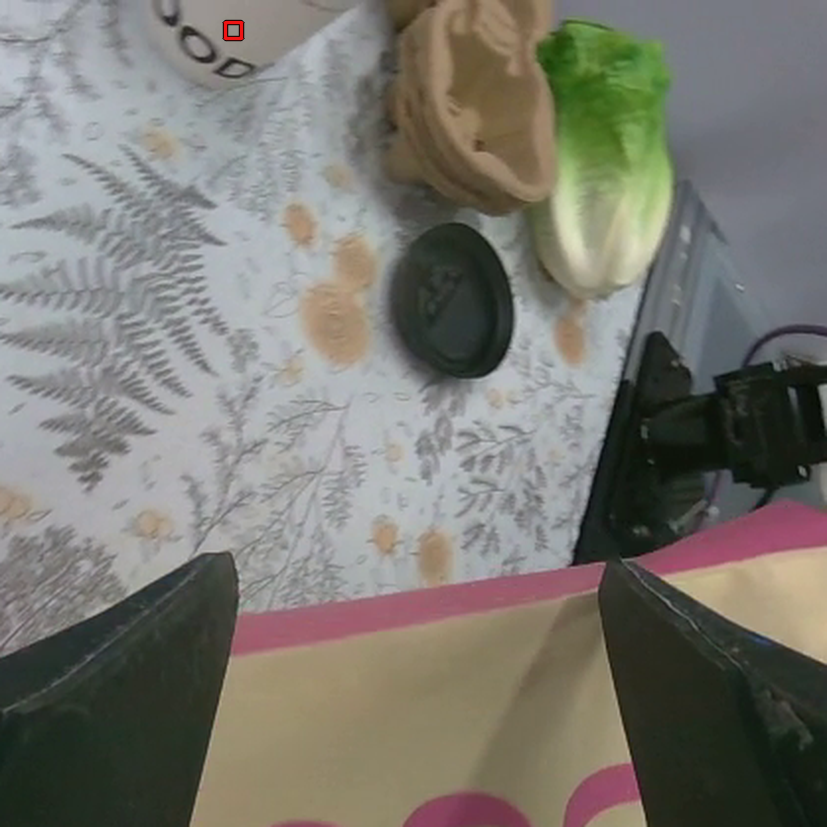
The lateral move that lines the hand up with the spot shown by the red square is 3 inches left.
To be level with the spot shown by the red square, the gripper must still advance 11 inches.
